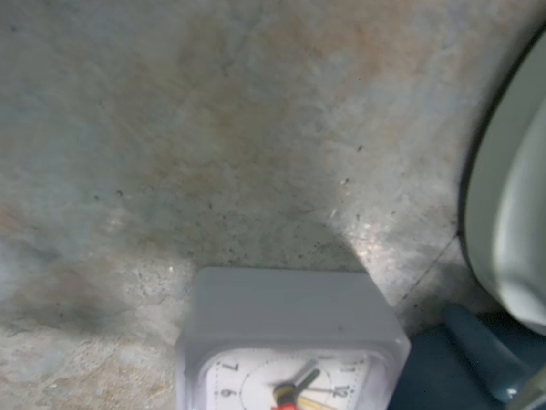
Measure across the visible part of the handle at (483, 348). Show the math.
Physical size ≈ 1.2 cm
Edge pixels: (469, 363), (496, 336)
Apparent size = √((496 - 469)² + (363 - 336)²) = 38 px
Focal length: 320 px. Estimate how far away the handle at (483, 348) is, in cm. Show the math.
Distance from the camera = focal length × physical size / apparent size = 320 × 1.2 / 38 = 10.1 cm
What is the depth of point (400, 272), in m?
0.111
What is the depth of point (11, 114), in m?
0.077
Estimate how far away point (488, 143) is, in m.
0.087
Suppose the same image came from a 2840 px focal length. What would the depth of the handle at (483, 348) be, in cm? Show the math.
Distance from the camera = focal length × physical size / apparent size = 2840 × 1.2 / 38 = 89.7 cm
